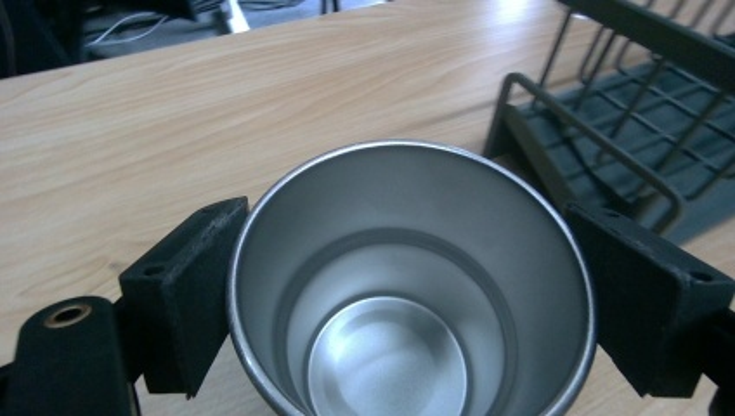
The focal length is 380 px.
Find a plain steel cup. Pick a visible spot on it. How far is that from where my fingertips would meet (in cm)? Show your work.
Where the fingertips would meet: at (399, 233), depth ≈ 11.4 cm
Plain steel cup: at (409, 295), depth ≈ 12.0 cm
Forward = object depth - fingertip depth = 12.0 - 11.4 = 0.6 cm
Right of the fingertips ≈ 0.4 cm
Down from the fingertips ≈ 2.0 cm
Distance = √(forward² + right² + down²) = √(0.6² + 0.4² + 2.0²) = 2.1 cm
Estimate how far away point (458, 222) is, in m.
0.10
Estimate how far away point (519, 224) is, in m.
0.09
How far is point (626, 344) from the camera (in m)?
0.07
